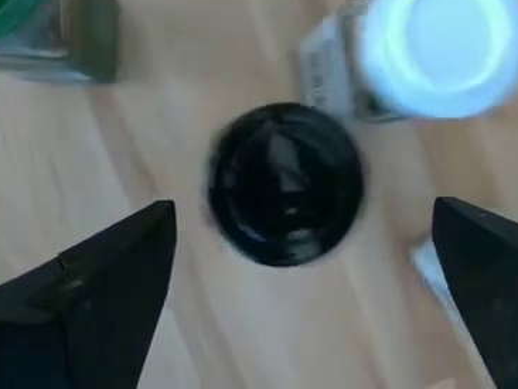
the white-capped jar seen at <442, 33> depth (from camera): 123mm
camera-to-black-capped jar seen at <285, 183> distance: 122mm
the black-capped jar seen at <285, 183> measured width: 42mm
